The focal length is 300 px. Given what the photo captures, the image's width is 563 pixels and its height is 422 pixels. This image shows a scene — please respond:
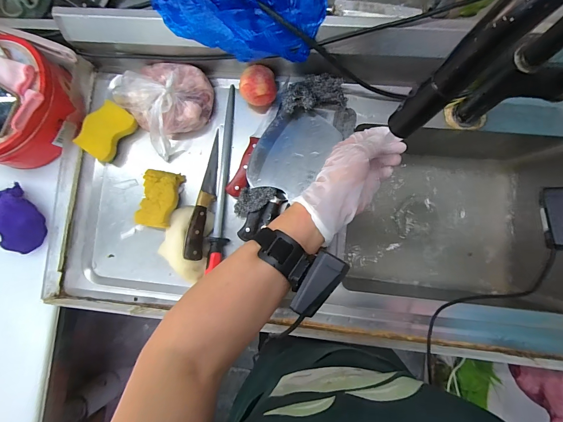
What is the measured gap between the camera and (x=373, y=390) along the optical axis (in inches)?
9.40

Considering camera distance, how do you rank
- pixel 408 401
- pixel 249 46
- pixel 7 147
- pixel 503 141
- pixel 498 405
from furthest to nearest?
pixel 498 405 → pixel 503 141 → pixel 7 147 → pixel 249 46 → pixel 408 401

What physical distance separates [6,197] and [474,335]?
88.4 centimetres

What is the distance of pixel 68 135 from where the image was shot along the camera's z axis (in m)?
0.560

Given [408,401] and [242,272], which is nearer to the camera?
[408,401]

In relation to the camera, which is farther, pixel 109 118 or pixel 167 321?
pixel 109 118

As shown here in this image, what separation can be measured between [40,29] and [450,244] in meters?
0.945

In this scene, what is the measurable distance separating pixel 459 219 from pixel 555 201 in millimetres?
367

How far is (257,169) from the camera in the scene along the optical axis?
0.531m

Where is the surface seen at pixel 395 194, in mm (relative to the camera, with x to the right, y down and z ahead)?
(277, -39, 716)

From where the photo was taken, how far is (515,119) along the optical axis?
521mm

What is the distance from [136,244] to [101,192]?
124mm

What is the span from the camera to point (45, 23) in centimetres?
55.1

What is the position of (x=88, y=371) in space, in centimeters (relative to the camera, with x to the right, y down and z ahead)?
(-45.9, 38.1, 70.4)

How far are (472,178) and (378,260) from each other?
29.7cm

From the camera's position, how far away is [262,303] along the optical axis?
0.987 feet

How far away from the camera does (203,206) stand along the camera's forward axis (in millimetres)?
537

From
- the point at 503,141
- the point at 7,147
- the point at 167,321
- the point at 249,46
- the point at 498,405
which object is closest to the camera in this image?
the point at 167,321

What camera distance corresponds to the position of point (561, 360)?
0.489m

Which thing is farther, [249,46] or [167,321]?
[249,46]

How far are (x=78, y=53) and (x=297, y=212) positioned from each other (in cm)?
53.0

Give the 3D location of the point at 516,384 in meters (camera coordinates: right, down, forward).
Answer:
(0.603, 0.444, 0.758)

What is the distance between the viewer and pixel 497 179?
27.76 inches
